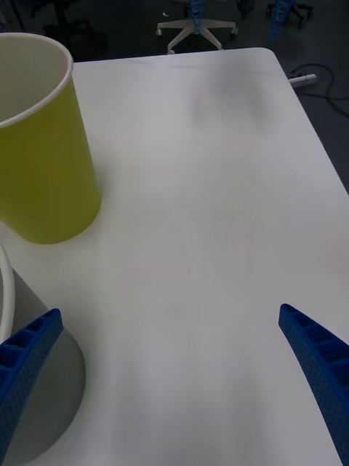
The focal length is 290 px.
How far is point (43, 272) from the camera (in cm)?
43.5
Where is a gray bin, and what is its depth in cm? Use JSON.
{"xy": [43, 393], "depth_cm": 24.1}
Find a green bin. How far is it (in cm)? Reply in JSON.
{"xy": [43, 159], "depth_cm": 32.2}
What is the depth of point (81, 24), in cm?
243.2
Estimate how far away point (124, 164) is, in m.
0.553
